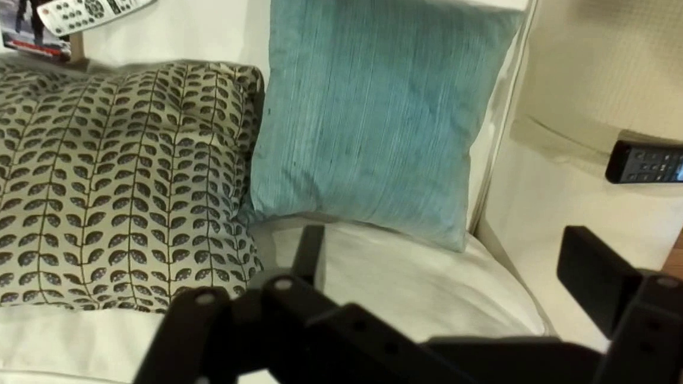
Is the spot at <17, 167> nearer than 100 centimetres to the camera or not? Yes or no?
yes
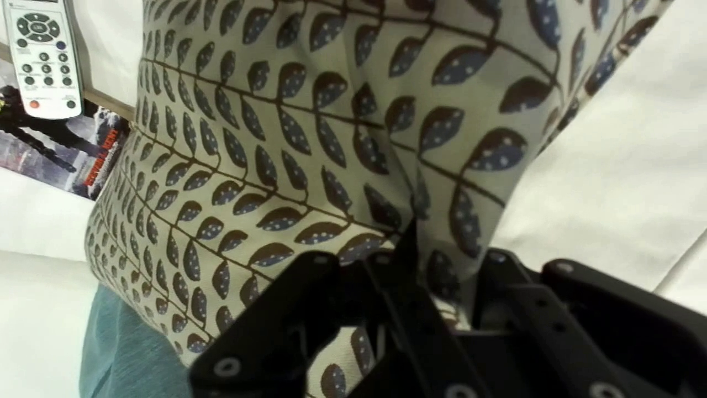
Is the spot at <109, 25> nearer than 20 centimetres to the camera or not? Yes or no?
no
